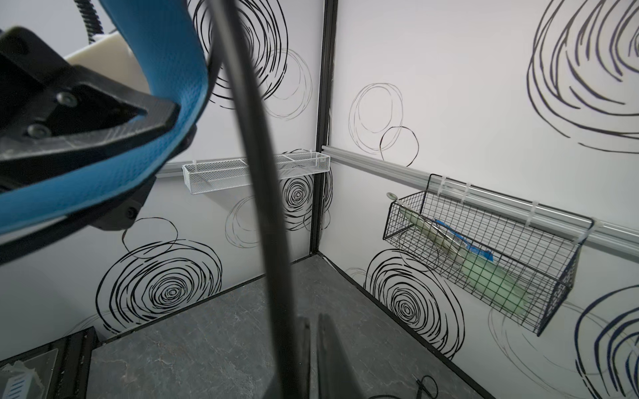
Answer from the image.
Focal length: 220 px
distance from camera to the spot at (469, 246)? No need to be exact. Say it as you would aloud.
Forty-one centimetres
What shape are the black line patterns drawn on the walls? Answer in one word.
Circles
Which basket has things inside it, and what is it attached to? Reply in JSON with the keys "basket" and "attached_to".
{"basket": "black wire basket", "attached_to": "rail on the right wall"}
depth of the blue strap at (104, 180)
No need to be exact. Say it as you would aloud.
Nine centimetres
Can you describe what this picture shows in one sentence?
A corner with white walls decorated with swirling black line art and a grey floor, where a white basket and a black wire basket hang from wall rails, with a blue strap and a dark cable close to the camera.
